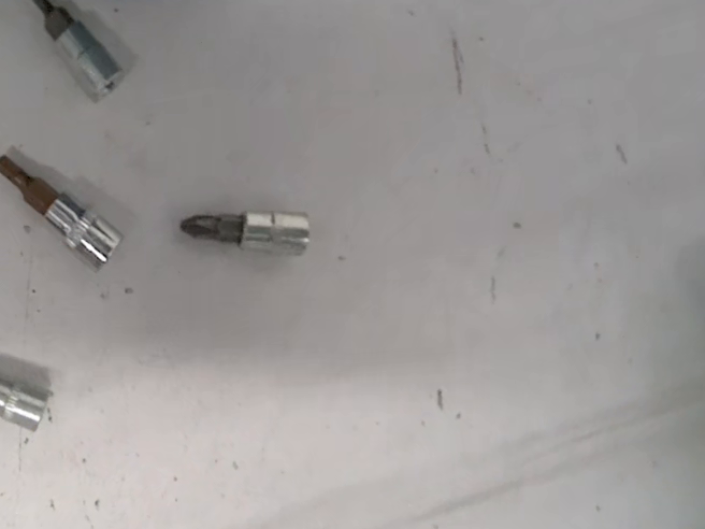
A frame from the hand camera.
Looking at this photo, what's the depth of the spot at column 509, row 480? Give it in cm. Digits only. 22.7
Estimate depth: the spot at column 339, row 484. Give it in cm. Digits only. 20.8
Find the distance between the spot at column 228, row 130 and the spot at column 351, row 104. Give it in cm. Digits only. 3.5
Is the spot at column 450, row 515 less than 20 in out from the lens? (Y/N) Y
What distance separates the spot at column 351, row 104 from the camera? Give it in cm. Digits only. 21.5
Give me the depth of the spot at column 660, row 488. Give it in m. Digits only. 0.244
